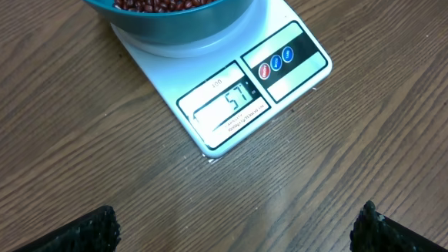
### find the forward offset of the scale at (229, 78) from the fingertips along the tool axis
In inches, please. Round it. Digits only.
6

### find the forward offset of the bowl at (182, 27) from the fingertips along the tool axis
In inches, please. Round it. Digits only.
4

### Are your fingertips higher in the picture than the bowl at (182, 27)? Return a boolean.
False

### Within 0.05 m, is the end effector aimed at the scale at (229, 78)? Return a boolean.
True

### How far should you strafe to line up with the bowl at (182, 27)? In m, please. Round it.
left 0.04

